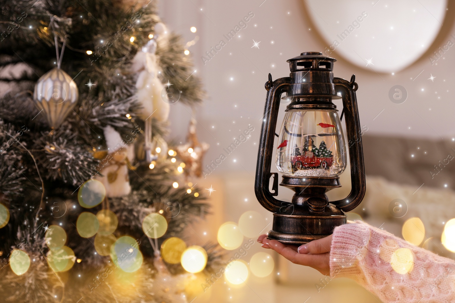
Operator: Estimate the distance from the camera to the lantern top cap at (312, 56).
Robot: It's 0.693 metres away.
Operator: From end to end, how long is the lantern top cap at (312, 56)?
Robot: About 0.060 metres, I think.
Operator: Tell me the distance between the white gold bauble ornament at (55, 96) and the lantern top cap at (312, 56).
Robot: Approximately 0.371 metres.
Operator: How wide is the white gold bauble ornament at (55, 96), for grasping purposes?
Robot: 0.065 metres, roughly.
